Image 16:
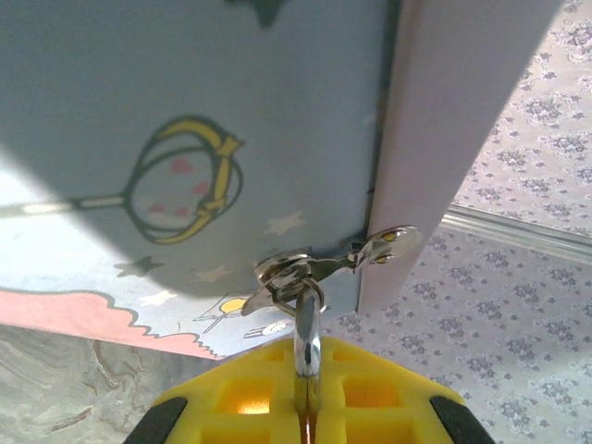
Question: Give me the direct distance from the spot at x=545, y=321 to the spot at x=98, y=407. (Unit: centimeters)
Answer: 78.8 cm.

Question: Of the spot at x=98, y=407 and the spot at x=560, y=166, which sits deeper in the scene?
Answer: The spot at x=560, y=166.

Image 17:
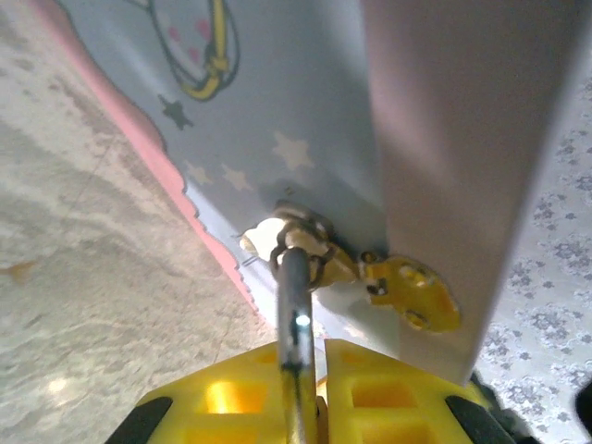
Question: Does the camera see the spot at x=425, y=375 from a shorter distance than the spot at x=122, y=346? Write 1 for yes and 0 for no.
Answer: 1

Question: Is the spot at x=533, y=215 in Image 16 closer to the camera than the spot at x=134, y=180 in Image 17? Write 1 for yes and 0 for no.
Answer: 0

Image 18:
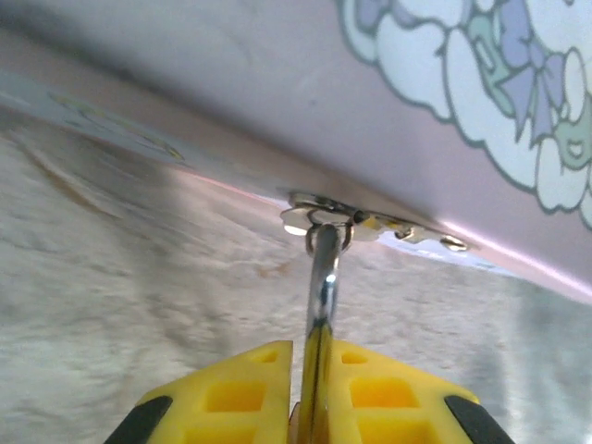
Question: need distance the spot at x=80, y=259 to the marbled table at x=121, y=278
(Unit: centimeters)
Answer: 1.1 cm.

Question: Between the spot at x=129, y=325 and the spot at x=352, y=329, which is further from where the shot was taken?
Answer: The spot at x=352, y=329.

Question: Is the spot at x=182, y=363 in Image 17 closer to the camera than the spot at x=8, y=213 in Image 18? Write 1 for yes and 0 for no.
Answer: 0

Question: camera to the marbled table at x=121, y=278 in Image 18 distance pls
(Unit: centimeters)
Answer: 9.2 cm.

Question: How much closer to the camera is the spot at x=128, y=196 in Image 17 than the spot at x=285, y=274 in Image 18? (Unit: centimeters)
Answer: 3.7 cm.

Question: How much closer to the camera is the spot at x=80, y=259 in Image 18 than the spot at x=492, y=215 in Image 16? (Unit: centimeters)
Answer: 70.5 cm.

